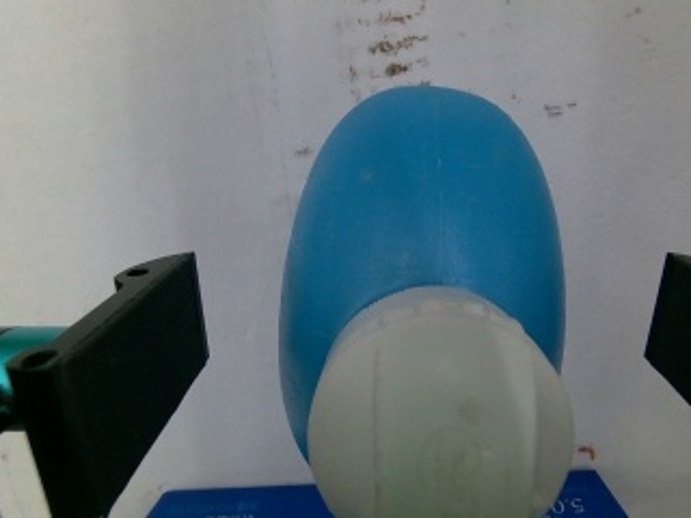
Along the depth axis, the bottle at (424, 244) lies beyond the cap at (441, 415) by 2.1 cm.
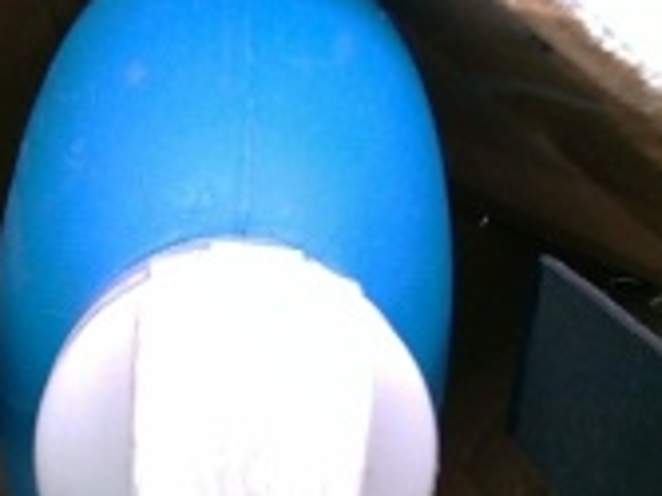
Along the depth axis, the surface at (497, 136) lies beyond the surface at (204, 105) by 5.8 cm.
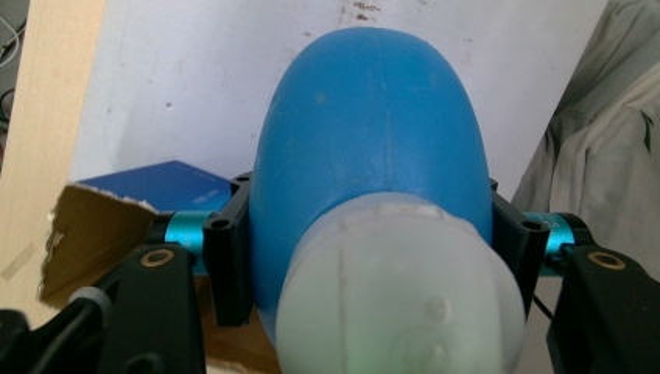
Along the depth axis, the surface at (344, 27) lies beyond the bottle at (374, 147) by 28.2 cm.
